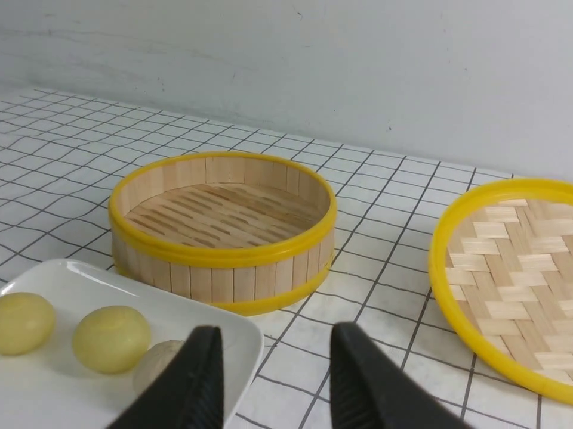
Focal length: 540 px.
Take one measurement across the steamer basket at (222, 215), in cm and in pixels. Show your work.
Real span ≈ 20.6 cm
Edge pixels: (111, 222), (333, 241)
Span in the image = √((333 − 111)² + (241 − 222)²) = 223 px
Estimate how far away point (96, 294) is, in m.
0.481
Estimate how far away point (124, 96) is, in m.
1.026
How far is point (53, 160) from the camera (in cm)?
79.1
